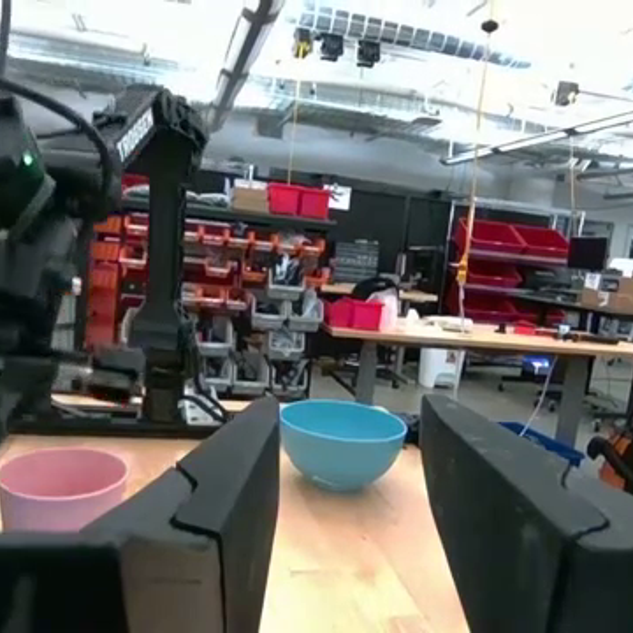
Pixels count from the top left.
What direction, left or right, puts the gripper in line with the cup at pixel (62, 484)?
Answer: Left.
How much farther forward along the gripper's axis is the cup at pixel (62, 484) than the fingertips?
Answer: 9.0 inches.
Determine the vertical component, in the gripper camera image, of the cup at pixel (62, 484)'s offset from the gripper's pointing line.
Answer: 7.4 inches down.
